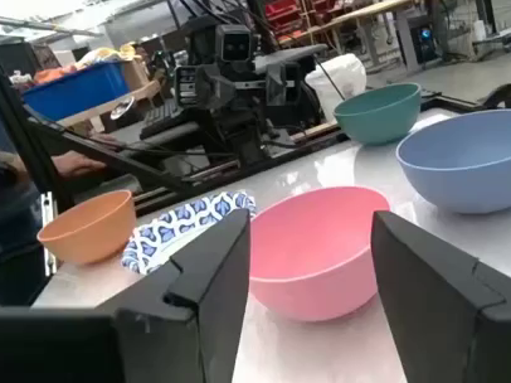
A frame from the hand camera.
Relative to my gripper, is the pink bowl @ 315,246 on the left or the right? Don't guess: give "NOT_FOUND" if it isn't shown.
right

